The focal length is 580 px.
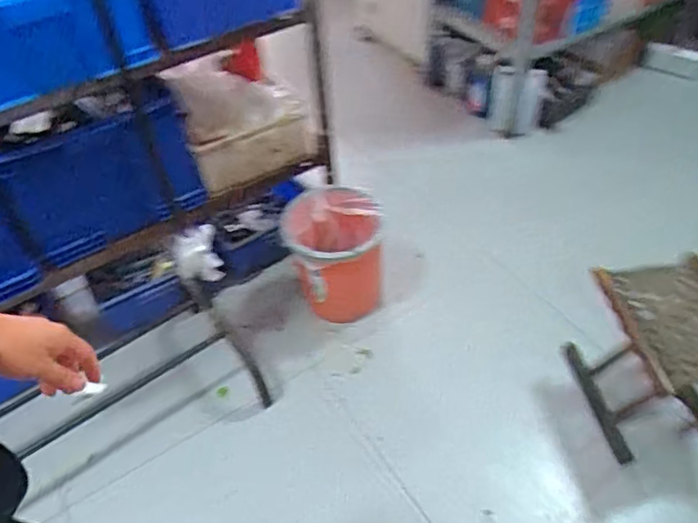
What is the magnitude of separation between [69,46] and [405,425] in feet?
3.23

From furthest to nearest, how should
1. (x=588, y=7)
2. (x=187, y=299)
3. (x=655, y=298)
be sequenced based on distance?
1. (x=588, y=7)
2. (x=187, y=299)
3. (x=655, y=298)

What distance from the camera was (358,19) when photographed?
268.3 cm

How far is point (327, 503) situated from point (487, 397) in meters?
0.43

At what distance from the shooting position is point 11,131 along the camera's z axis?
125.6 centimetres

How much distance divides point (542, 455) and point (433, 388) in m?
0.28

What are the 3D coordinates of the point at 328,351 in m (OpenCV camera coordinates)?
(-0.050, 0.223, 1.442)

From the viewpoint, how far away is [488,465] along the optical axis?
122.7 centimetres

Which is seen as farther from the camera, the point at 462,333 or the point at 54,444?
the point at 462,333

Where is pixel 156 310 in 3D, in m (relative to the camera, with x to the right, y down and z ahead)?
(-0.458, 0.117, 1.416)

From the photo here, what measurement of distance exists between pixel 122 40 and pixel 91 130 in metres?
0.28

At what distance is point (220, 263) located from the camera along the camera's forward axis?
1.20 m

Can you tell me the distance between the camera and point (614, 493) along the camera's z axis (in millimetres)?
1167

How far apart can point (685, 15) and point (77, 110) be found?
2.11 m

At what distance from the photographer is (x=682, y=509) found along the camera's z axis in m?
1.14

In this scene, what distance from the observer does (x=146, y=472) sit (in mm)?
1263

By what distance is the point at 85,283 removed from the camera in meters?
1.39

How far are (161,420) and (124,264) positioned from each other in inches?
14.44

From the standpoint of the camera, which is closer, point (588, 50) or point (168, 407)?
point (168, 407)

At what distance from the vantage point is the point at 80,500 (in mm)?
1204

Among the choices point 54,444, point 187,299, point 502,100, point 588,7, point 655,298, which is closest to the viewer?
point 655,298

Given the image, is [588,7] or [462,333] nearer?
[462,333]

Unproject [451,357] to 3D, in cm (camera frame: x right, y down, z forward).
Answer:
(25.0, 23.5, 141.5)
